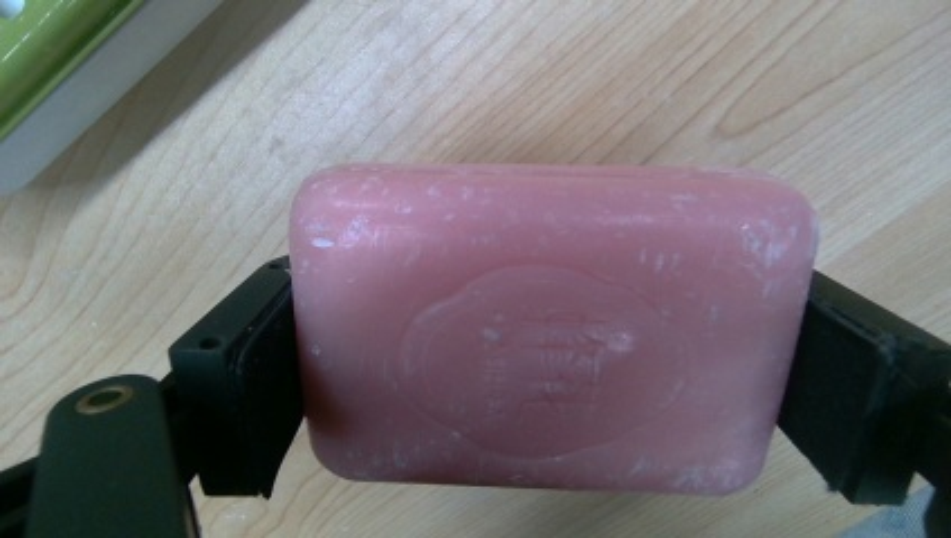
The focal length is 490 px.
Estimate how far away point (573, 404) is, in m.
0.074
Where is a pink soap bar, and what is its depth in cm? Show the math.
Pixel: (550, 308)
Endpoints: (300, 323), (797, 332)
Size in pixels = sqrt((797 - 300)^2 + (332 - 323)^2) = 497 px
Real size: about 7.5 cm
Distance from the camera = focal length * real size / size in pixels = 490 * 7.5 / 497 = 7.4 cm
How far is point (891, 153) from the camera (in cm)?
12.1
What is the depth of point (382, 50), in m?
0.117
